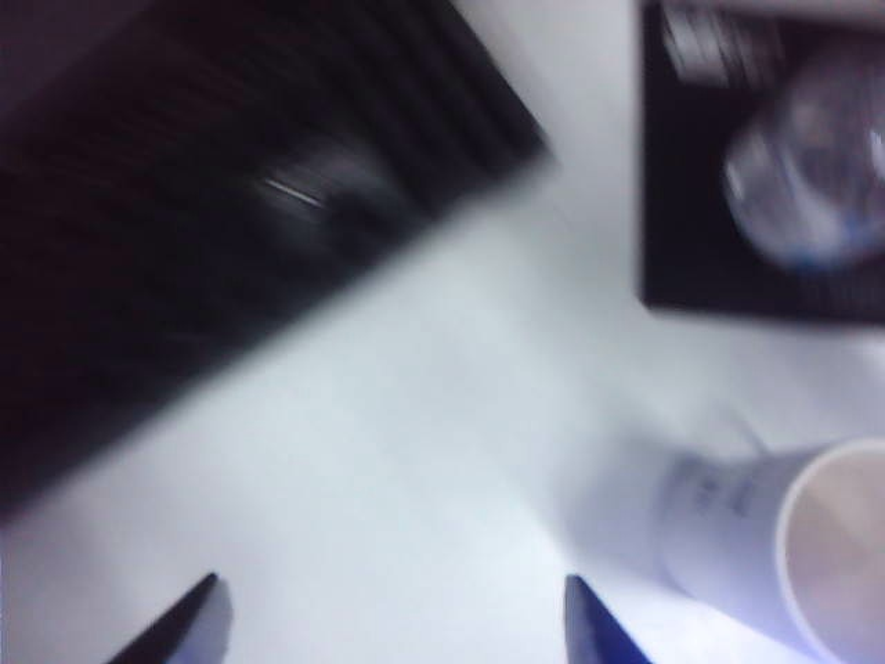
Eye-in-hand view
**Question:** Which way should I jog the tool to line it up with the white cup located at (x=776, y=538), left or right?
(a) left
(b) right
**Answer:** b

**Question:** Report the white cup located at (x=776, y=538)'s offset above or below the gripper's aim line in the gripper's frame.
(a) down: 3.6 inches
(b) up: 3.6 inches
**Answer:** a

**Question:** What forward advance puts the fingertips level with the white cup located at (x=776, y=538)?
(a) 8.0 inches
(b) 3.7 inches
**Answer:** b

